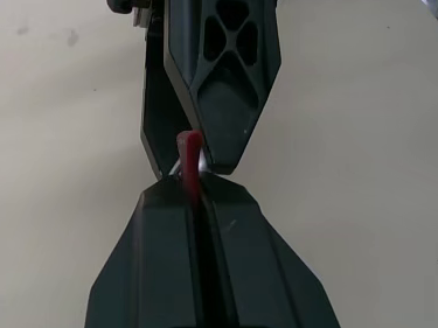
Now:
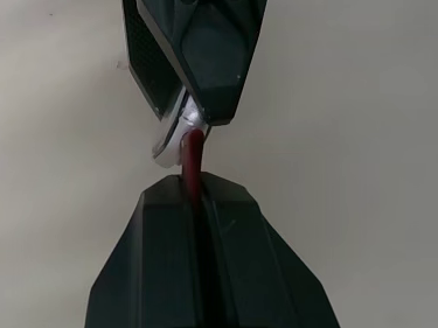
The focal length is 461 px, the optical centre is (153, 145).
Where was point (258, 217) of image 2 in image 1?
on the gripper
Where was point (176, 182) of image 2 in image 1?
on the gripper
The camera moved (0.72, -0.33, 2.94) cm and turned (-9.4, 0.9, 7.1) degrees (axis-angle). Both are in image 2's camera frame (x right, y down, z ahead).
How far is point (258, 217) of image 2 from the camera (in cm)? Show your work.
In image 1: it moves with the camera, so can't triangulate
Depth by eye ≈ 7.4 cm
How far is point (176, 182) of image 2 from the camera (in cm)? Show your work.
In image 1: it moves with the camera, so can't triangulate
Depth by eye ≈ 8.4 cm
